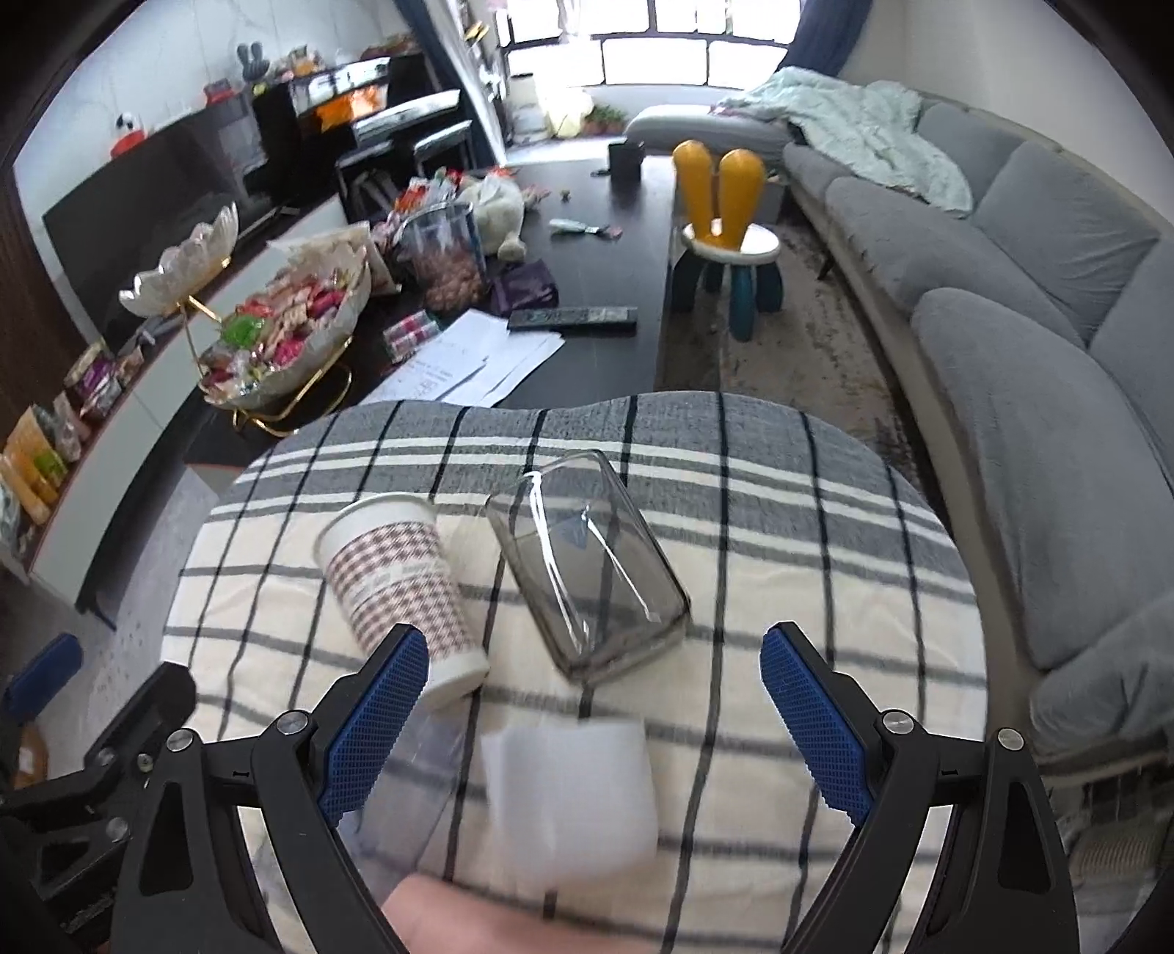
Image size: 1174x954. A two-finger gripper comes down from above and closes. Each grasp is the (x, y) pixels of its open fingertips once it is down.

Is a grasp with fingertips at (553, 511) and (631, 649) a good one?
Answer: No

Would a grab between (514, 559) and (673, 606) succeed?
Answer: No

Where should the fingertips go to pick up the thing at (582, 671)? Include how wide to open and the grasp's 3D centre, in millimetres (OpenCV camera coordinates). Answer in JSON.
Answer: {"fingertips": [[506, 608], [660, 534]], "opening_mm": 88, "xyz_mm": [-4, 33, 226]}

